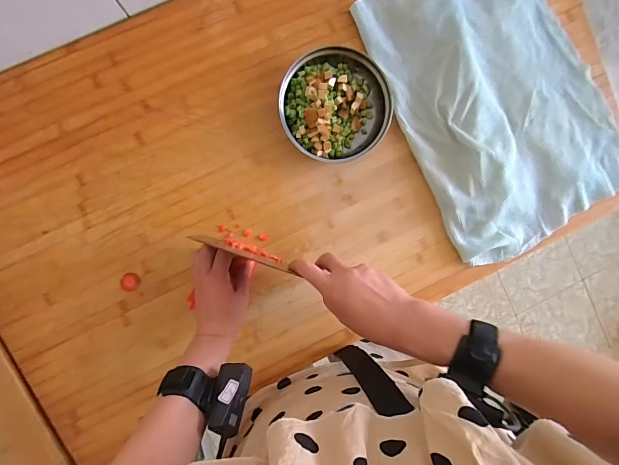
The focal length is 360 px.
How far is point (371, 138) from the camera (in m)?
0.49
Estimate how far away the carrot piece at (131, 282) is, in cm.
52.3
